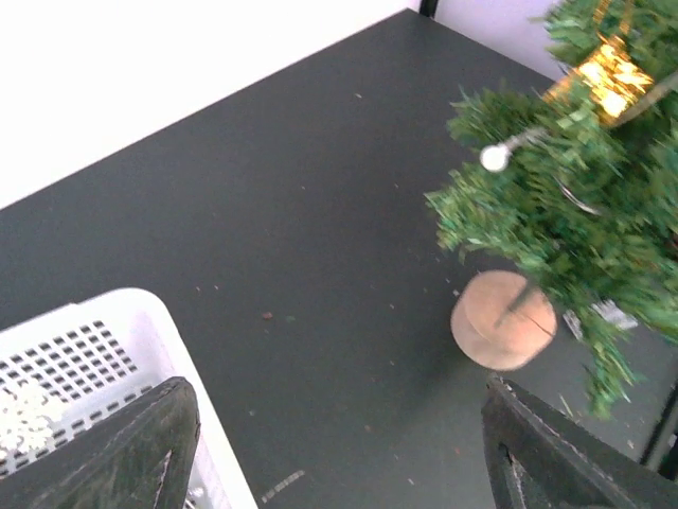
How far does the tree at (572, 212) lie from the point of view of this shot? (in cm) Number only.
27.3
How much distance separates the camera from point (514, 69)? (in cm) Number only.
76.6
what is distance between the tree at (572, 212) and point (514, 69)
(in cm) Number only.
61.1
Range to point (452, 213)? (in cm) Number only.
28.2
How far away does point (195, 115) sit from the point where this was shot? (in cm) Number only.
64.4
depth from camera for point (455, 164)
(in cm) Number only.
61.4
